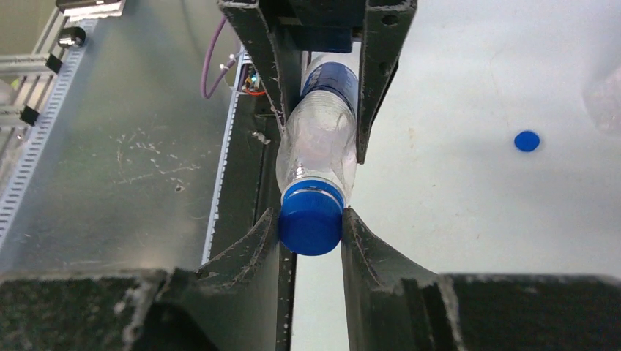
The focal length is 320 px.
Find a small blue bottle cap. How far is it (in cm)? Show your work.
Location: (526, 140)
Opposite edges: (519, 149), (535, 133)
Size in the image = sqrt((535 - 519)**2 + (149 - 133)**2) = 23 px
True size ~ 3.4 cm
Distance = focal length * true size / size in the image = 320 * 3.4 / 23 = 47.3 cm
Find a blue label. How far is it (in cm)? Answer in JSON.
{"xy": [332, 78], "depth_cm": 21.7}
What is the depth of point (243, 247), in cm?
9.6
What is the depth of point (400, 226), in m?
0.436
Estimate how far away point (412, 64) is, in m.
0.536
